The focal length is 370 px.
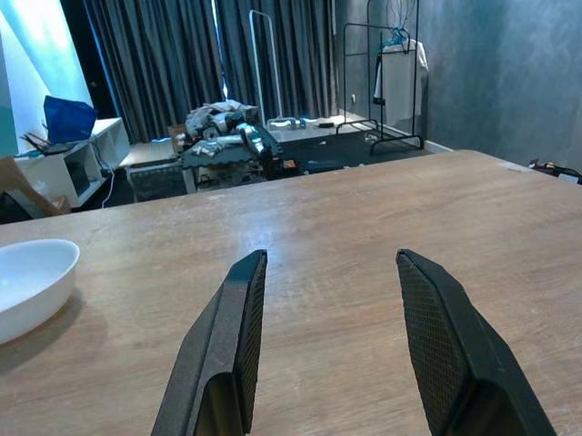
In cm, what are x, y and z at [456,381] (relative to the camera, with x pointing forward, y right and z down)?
(7.0, 3.1, 3.2)

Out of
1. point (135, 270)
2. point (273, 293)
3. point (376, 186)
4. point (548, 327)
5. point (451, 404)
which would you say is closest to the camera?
point (451, 404)

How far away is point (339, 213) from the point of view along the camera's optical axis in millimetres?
522

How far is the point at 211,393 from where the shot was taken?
0.212ft

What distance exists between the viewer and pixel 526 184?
553 mm

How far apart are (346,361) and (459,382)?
219mm

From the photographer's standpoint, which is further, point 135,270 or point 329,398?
point 135,270

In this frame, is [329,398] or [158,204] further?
[158,204]

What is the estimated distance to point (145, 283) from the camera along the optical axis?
1.327ft

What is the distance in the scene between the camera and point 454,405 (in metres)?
0.07

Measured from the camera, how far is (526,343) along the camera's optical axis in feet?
0.88

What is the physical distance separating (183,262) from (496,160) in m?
0.58

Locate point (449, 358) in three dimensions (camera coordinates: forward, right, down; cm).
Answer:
(7.3, 3.1, 2.9)

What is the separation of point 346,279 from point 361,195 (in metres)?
0.23

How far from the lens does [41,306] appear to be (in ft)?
1.07

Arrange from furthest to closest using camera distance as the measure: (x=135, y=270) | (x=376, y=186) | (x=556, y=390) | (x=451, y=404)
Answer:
(x=376, y=186), (x=135, y=270), (x=556, y=390), (x=451, y=404)

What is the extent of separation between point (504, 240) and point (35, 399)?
1.512ft

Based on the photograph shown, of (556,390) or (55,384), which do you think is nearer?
(556,390)

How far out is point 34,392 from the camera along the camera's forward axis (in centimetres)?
27.9

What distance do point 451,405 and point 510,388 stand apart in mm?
13

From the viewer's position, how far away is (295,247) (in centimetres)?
44.6

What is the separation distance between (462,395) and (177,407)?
51mm

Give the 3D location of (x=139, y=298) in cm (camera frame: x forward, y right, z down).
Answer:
(37.9, -15.6, 8.7)
